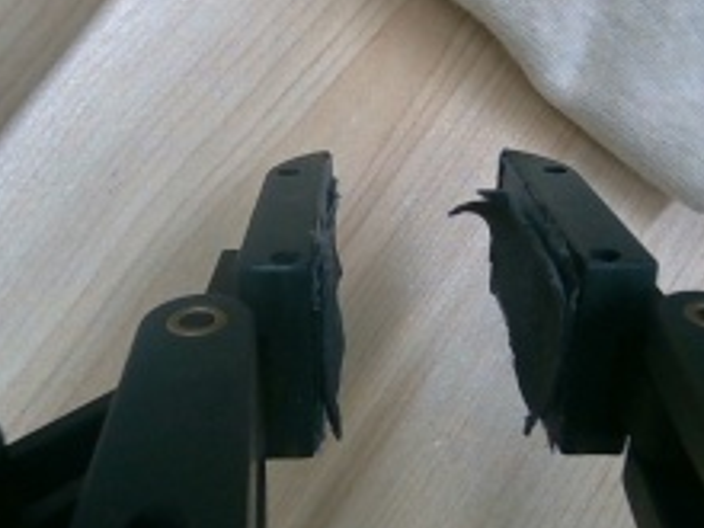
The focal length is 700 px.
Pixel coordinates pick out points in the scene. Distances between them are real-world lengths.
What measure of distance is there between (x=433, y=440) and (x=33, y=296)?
3.16 inches

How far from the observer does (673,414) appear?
0.07 metres

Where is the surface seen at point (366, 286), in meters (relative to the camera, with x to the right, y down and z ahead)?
(0.003, 0.004, 0.137)

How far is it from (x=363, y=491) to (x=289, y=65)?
84 millimetres

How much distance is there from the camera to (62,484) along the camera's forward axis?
6.9cm

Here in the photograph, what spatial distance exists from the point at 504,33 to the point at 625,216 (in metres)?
0.05

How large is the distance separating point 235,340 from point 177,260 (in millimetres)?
64

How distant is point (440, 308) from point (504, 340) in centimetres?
1.4

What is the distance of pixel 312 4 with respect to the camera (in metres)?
0.14

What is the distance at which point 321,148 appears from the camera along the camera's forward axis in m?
0.14

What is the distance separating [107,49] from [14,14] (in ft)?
0.06

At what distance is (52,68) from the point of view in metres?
0.13

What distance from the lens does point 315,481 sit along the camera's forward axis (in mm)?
134

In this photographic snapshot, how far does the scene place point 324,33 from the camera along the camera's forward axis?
0.14 meters

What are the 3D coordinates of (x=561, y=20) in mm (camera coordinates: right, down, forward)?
(38, -45, 124)

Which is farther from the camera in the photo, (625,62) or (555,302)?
(625,62)

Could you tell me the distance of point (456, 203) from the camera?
0.457ft

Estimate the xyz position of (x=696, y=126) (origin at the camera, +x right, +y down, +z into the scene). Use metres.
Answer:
(0.067, -0.027, 0.131)

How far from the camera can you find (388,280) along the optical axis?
0.450ft

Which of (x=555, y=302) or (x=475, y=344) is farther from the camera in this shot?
(x=475, y=344)

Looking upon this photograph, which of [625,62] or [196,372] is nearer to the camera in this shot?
[196,372]
